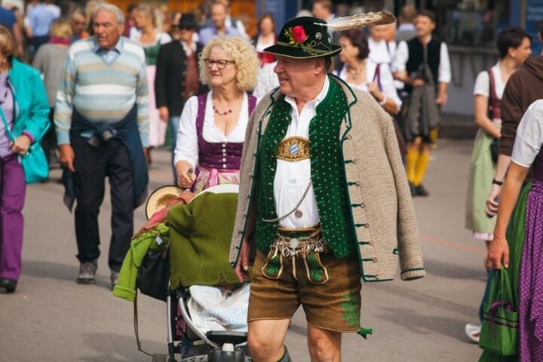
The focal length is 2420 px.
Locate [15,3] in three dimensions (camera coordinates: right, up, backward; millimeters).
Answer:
(-5554, 3853, -52406)

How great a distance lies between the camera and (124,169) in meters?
17.4

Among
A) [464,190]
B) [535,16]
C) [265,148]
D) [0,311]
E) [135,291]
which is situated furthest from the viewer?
[535,16]

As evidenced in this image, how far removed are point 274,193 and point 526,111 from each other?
1.70m

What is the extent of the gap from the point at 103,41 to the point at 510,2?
21.1 metres

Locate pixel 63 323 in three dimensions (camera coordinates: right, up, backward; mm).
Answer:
(-1306, -894, -15187)

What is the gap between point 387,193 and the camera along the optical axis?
971cm

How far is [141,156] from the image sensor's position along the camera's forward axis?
1761 cm

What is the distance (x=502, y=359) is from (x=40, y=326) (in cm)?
485

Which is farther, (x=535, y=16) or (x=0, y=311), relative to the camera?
(x=535, y=16)

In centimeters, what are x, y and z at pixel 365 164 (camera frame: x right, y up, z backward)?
(37, 7, -964)

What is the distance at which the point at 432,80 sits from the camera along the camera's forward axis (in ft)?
88.2

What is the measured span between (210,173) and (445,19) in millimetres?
29605

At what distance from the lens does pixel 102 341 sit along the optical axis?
14289mm

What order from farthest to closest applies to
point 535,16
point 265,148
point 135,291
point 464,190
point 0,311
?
1. point 535,16
2. point 464,190
3. point 0,311
4. point 135,291
5. point 265,148

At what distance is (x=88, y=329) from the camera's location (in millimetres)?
14867

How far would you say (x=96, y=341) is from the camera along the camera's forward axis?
14289mm

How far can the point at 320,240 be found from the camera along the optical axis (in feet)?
32.0

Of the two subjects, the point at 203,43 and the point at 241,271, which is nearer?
the point at 241,271

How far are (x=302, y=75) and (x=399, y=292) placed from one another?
7734 millimetres

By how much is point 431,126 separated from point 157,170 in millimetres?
5242

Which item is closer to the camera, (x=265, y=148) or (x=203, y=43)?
(x=265, y=148)

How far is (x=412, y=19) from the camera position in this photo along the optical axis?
31500 millimetres
